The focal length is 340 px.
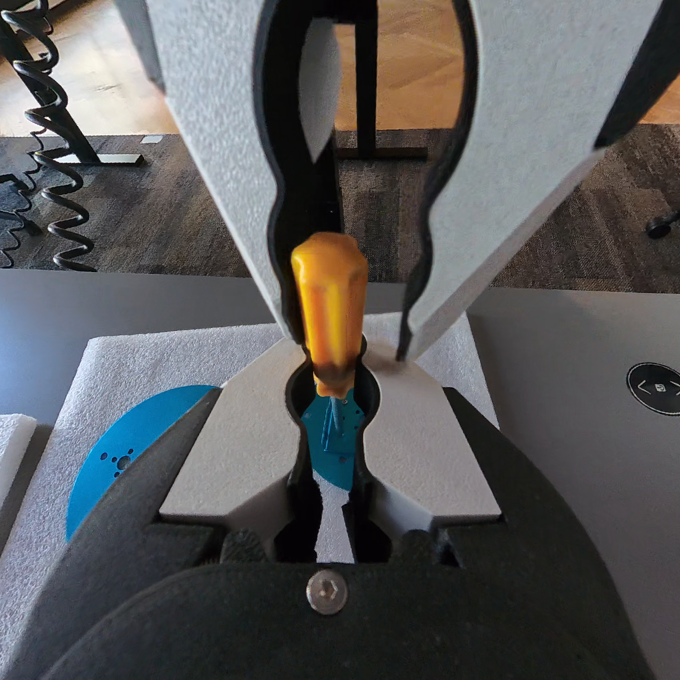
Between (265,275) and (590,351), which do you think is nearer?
(265,275)

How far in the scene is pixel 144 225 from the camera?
149.1 cm

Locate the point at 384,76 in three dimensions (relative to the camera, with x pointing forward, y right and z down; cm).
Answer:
(213.5, 26.7, -157.3)

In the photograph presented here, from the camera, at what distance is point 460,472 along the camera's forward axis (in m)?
0.070

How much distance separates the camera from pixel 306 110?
0.079 m

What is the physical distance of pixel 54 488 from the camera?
0.647 ft

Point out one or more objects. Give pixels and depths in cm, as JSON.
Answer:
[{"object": "small blue plate", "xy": [329, 444], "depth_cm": 19.5}, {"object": "screwdriver", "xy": [329, 312], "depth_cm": 8.2}]

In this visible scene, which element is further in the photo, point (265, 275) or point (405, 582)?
point (265, 275)

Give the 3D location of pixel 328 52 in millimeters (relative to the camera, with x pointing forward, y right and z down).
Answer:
(86, -3, -69)

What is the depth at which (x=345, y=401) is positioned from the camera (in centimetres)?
20.2

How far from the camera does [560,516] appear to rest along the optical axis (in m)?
0.063

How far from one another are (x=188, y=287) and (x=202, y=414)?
8.95 inches

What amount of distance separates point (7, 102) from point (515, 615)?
11.717 ft

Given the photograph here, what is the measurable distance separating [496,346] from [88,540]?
0.230m

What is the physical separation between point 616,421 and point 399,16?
352.1 centimetres

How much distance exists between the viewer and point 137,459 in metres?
0.074

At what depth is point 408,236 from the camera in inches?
52.74
